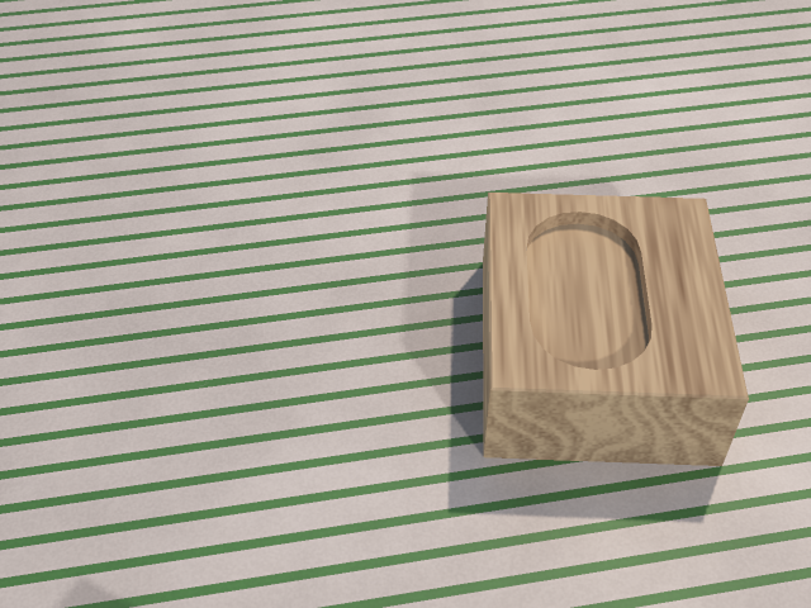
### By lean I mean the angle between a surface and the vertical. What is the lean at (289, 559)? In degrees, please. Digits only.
90

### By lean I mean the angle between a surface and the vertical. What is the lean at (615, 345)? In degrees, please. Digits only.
90

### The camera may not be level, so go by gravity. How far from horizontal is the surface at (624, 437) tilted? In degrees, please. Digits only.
90

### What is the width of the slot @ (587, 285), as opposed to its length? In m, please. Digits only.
0.029

